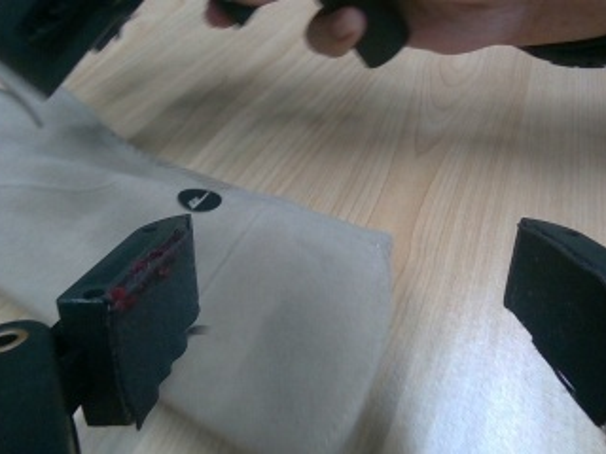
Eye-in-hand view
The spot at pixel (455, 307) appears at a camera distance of 157 mm.
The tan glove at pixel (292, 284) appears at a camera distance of 156 mm.
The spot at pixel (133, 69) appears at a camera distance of 264 mm.
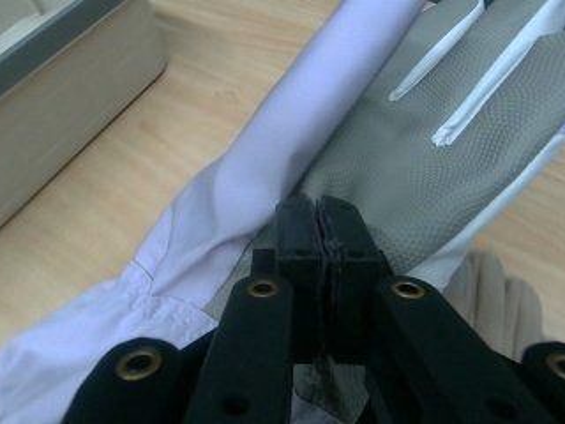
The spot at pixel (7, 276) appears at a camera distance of 229 mm.
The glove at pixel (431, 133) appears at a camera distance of 125 mm.
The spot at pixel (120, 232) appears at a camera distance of 241 mm.
